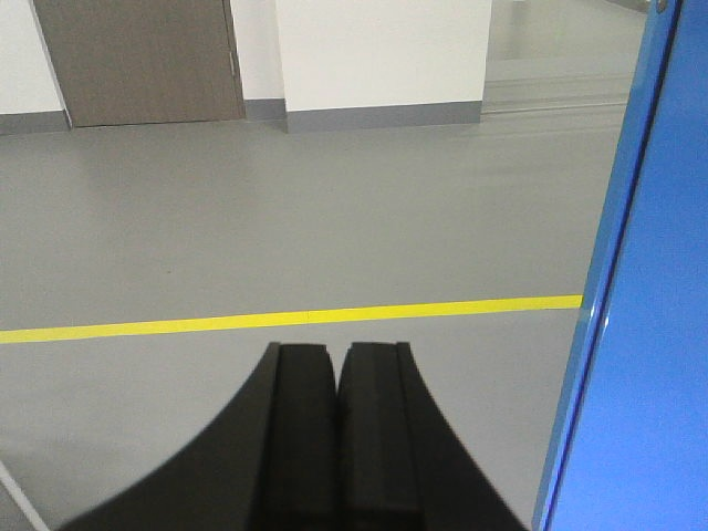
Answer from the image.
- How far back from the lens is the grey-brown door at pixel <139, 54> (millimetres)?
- 2803 mm.
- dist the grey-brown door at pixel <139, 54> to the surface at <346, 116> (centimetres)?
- 110.5 cm.
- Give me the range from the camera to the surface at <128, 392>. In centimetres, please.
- 135.9 cm.
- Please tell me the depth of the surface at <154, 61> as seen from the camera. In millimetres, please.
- 2822 mm.
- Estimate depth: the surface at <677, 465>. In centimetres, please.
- 78.6 cm.
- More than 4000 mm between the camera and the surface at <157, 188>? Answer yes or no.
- No.
